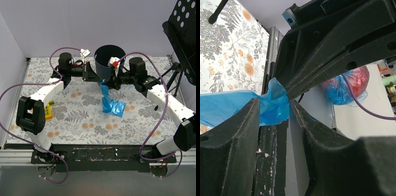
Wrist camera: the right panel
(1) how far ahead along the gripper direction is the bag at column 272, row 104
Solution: 0.5 cm
